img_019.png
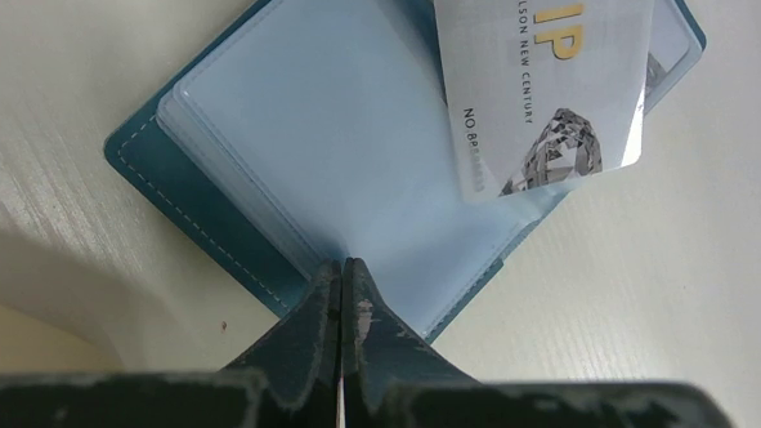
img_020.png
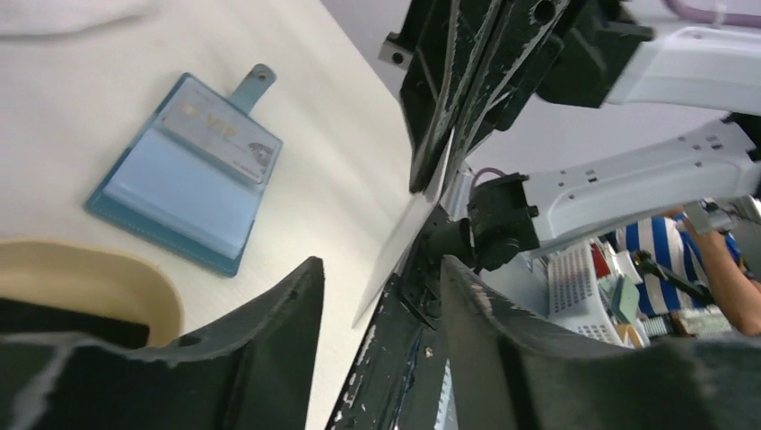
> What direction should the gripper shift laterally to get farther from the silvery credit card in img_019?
left
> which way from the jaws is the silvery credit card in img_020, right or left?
left
